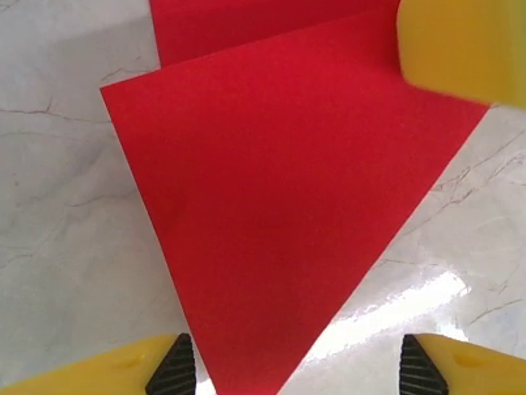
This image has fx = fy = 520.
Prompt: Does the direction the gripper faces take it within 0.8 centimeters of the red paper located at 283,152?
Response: No

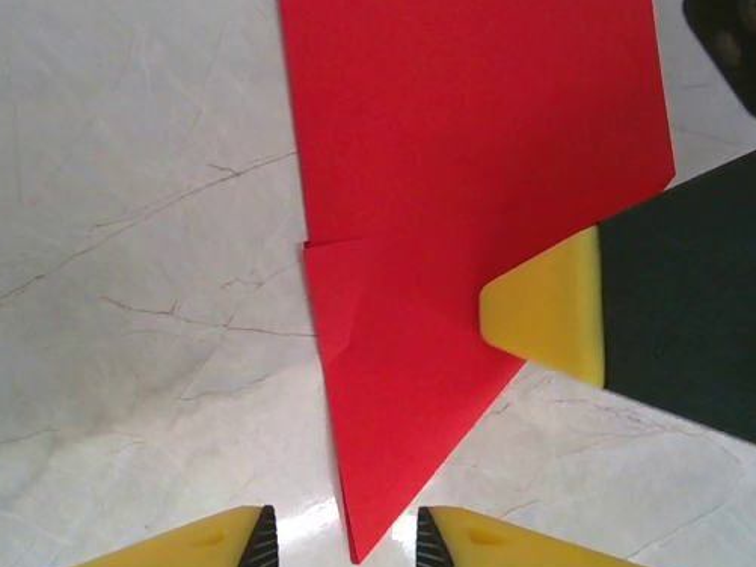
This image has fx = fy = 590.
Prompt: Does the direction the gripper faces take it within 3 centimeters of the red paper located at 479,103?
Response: No

